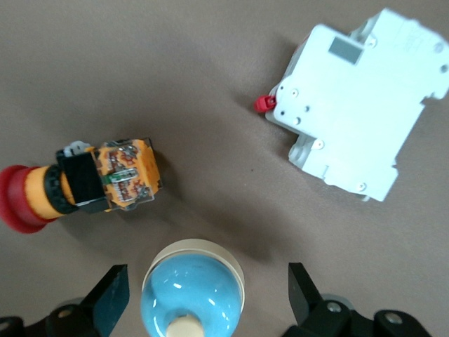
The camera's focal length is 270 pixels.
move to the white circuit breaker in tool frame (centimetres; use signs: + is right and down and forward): 6.6, -9.9, -3.4
